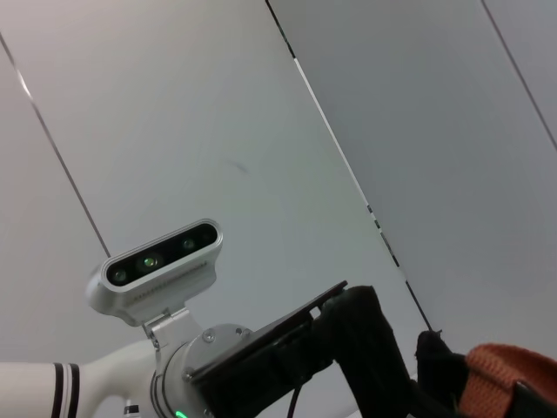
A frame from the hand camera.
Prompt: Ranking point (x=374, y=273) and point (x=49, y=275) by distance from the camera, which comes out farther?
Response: point (x=374, y=273)

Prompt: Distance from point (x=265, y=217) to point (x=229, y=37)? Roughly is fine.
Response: 319 mm

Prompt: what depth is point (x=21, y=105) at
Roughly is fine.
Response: 821 mm

